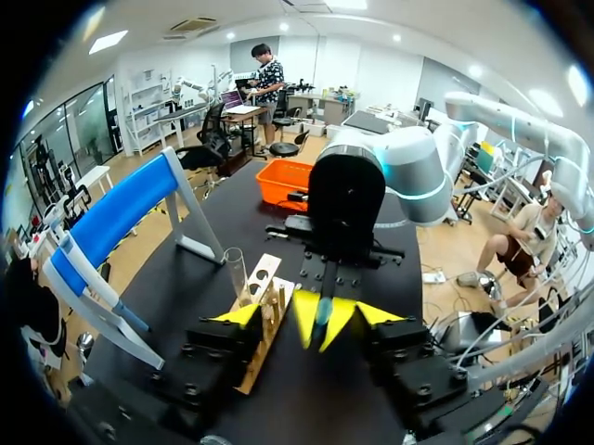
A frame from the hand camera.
From this vantage point, how far off is the spot at [189, 247]? I need it in meters. Answer: It's 0.433 meters away.
The spot at [168, 241] closer than the spot at [419, 108]? Answer: yep
nearer the camera? the spot at [387, 241] or the spot at [174, 146] Answer: The closer one is the spot at [387, 241].
distance camera the spot at [217, 89]
I need it in meters. Answer: 2.173 meters or so.
